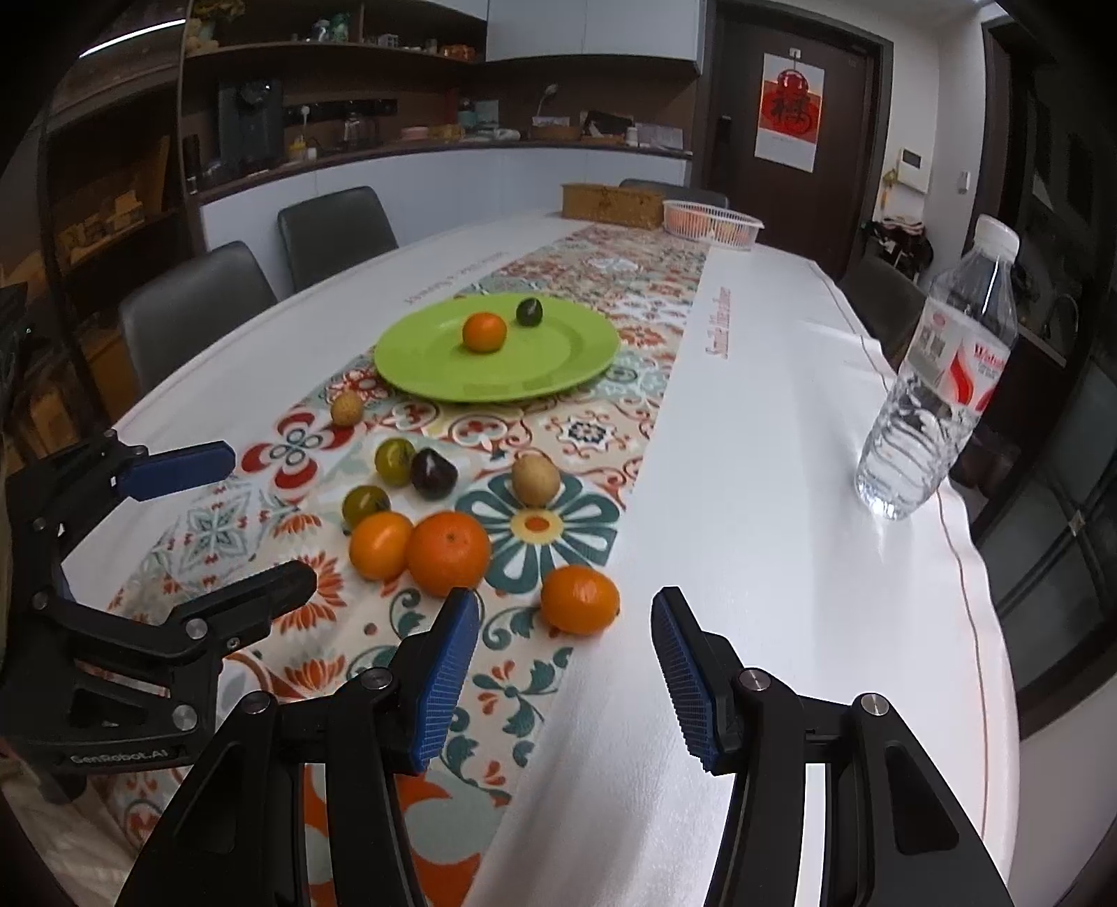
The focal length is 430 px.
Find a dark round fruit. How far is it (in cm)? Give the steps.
Location: (432, 474)
Endpoints: (411, 460), (450, 490)
Span in the image = √((450 − 411)² + (490 − 460)²) = 49 px
Physical span ≈ 2.8 cm
Distance = focal length × physical span / span in the image = 430 × 2.8 / 49 = 24.6 cm
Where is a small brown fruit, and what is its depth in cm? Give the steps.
Location: (537, 480)
Endpoints: (516, 461), (553, 498)
Span in the image = √((553 − 516)² + (498 − 461)²) = 52 px
Physical span ≈ 2.9 cm
Distance = focal length × physical span / span in the image = 430 × 2.9 / 52 = 24.0 cm
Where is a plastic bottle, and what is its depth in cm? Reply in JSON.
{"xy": [916, 445], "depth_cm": 20.8}
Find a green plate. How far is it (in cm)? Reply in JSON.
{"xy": [420, 354], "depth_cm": 36.4}
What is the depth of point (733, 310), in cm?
51.3
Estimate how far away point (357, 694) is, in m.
0.070
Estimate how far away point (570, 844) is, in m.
0.120
